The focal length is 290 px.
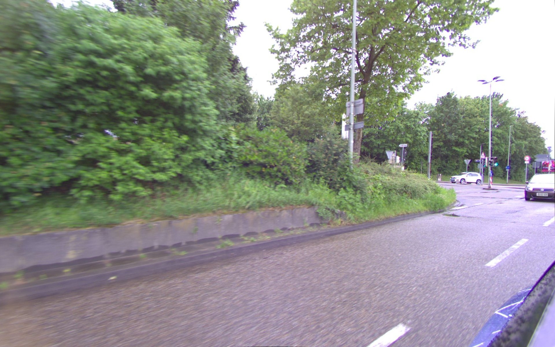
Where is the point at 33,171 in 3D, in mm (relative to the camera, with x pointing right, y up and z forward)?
(-3388, -22, 4042)

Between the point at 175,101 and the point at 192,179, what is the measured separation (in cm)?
185

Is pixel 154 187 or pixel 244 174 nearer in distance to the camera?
pixel 154 187

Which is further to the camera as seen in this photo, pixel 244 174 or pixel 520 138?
pixel 520 138

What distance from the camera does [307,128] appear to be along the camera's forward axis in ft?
34.8

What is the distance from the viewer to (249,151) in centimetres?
770

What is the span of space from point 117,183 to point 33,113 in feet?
4.81

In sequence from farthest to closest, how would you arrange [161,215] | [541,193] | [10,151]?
[541,193], [161,215], [10,151]

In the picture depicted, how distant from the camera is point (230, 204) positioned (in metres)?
6.04

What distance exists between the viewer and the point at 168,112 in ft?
17.4

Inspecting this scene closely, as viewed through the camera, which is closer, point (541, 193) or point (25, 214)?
point (25, 214)

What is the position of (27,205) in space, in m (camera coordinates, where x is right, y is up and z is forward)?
(-3.85, -0.53, 4.49)

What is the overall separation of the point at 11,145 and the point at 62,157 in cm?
63

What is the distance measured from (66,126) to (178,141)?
1.98 m

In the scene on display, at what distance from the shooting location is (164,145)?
5.25 metres

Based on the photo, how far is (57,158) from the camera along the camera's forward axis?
4.35m

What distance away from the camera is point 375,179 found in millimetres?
11096

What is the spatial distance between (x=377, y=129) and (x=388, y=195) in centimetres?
3878

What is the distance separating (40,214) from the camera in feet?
14.1

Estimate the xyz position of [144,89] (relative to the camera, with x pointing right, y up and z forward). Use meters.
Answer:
(-2.08, 1.25, 4.60)

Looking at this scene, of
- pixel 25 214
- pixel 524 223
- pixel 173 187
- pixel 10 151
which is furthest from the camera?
pixel 524 223

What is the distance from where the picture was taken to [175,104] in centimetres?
500

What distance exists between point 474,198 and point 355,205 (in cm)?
1330
